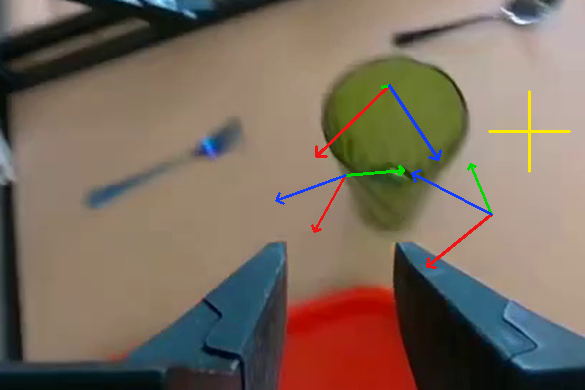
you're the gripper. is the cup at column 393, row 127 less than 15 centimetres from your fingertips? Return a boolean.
False
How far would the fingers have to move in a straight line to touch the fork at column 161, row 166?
44.3 centimetres.
